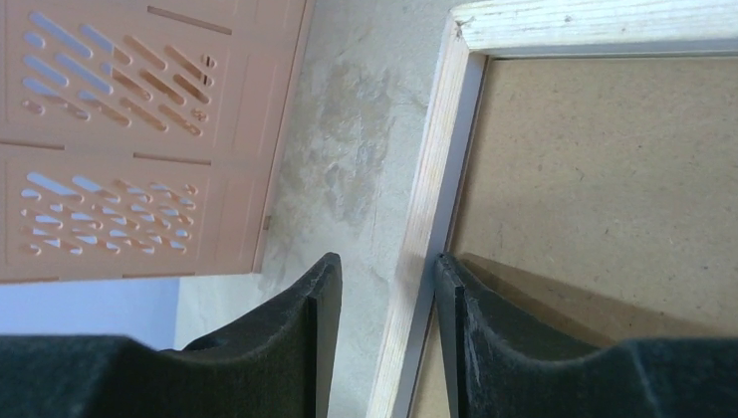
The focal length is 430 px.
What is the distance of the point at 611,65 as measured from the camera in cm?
11.3

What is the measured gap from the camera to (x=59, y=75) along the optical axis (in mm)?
226

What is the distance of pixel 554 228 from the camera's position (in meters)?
0.125

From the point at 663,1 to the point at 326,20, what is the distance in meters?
0.200

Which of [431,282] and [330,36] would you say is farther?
[330,36]

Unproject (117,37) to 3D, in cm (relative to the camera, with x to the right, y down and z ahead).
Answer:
(-13.0, -8.9, 23.1)

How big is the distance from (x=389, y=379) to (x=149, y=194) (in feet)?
0.626

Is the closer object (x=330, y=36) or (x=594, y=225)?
(x=594, y=225)

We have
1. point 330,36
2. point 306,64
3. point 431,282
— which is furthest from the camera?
point 306,64

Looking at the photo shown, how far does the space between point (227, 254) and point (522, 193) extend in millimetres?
233

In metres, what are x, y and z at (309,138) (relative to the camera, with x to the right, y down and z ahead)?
(-0.036, -0.043, 0.271)

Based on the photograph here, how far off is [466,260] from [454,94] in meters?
0.057

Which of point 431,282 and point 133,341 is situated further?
point 431,282

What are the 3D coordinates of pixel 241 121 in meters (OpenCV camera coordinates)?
(-0.080, -0.055, 0.280)

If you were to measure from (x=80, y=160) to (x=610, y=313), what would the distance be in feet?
0.871

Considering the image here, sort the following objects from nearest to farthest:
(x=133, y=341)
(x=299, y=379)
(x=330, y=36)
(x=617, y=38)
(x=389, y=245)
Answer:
(x=133, y=341) → (x=299, y=379) → (x=617, y=38) → (x=389, y=245) → (x=330, y=36)

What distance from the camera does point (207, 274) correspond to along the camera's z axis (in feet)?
1.013

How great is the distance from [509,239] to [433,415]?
7.9cm

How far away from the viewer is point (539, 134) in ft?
0.425

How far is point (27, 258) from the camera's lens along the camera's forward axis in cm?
25.1

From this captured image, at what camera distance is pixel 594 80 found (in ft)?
0.383

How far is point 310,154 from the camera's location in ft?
0.880

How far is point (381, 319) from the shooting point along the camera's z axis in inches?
7.83
